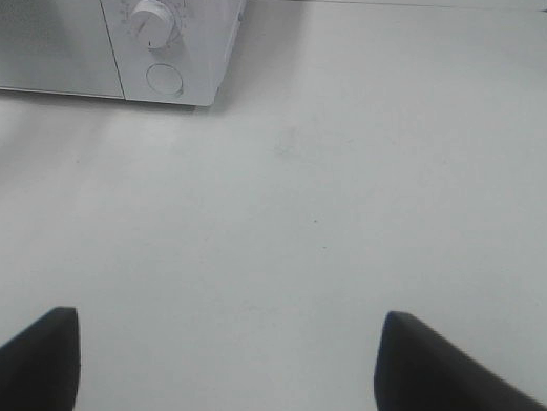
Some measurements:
Q: need width of the round button @ (165, 80)
I need it in meters.
A: 0.034 metres
Q: Depth estimate for the dial, please. I need it in meters.
A: 0.439 metres
Q: distance the dial @ (151, 19) and the round button @ (165, 80)
I need it in meters.
A: 0.073 metres
